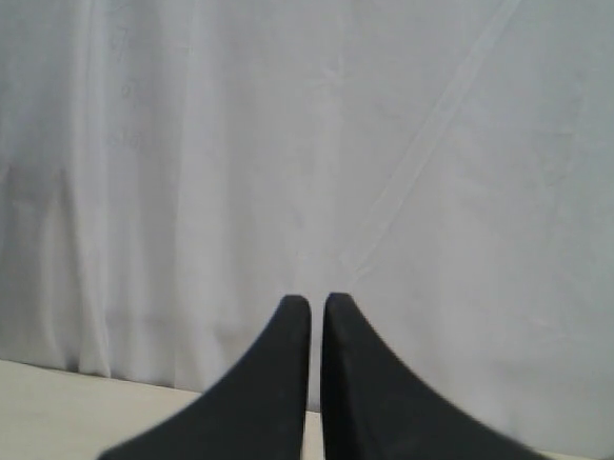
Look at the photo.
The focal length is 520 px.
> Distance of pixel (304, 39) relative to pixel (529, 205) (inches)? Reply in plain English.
The distance of pixel (529, 205) from pixel (304, 39) is about 13.8 inches.
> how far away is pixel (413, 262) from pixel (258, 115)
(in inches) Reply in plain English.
The direct distance between pixel (258, 115) and pixel (413, 262) works out to 11.3 inches.
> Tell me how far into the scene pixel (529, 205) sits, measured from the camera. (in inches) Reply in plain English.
The camera sees pixel (529, 205) at a depth of 25.3 inches.
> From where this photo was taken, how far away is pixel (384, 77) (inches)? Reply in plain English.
Pixel (384, 77) sits 25.5 inches from the camera.
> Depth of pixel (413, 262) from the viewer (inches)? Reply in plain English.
In this image, the depth of pixel (413, 262) is roughly 27.3 inches.
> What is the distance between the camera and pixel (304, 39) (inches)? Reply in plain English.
Pixel (304, 39) has a depth from the camera of 26.0 inches.
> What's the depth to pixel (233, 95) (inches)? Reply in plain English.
From the viewpoint of this photo, pixel (233, 95) is 27.6 inches away.
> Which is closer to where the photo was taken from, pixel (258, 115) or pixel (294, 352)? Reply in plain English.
Comparing pixel (258, 115) with pixel (294, 352), the nearer to the camera is pixel (294, 352).
